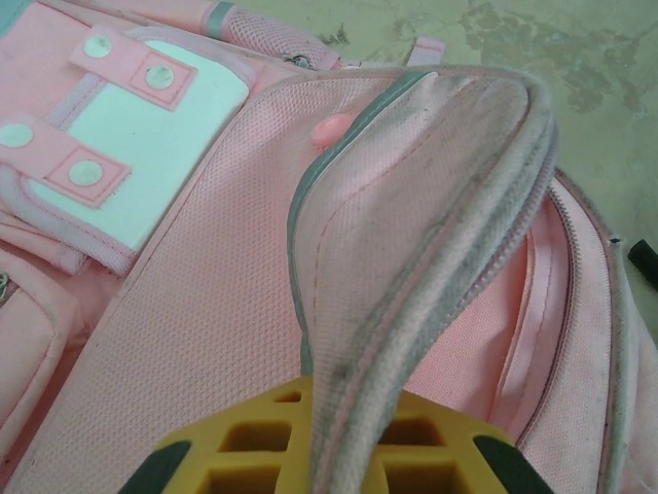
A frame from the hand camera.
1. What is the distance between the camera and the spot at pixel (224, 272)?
16.0cm
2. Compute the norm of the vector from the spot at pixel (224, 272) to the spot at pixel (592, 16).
45.0cm
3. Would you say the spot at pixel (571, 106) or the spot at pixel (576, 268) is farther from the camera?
The spot at pixel (571, 106)
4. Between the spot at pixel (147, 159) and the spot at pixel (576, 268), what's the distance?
18.3cm
